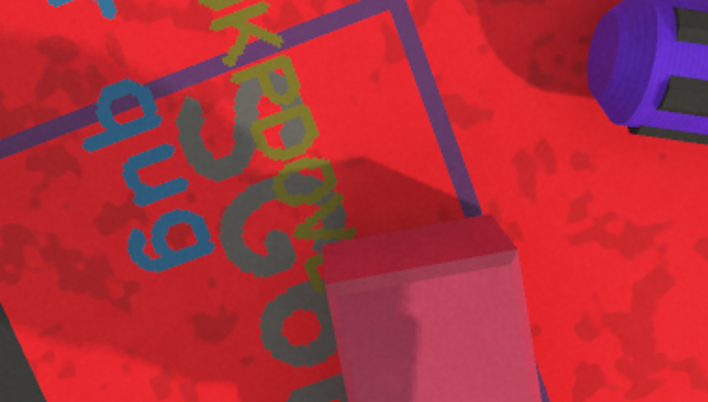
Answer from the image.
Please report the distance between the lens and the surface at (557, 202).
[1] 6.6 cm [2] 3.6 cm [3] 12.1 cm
3

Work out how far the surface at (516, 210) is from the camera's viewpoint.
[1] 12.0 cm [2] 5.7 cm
1

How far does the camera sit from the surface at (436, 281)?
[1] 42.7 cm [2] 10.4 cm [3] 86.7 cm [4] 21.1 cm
2

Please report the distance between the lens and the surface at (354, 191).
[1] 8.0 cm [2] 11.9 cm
2

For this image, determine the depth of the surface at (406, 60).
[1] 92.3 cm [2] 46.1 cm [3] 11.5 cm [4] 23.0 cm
3

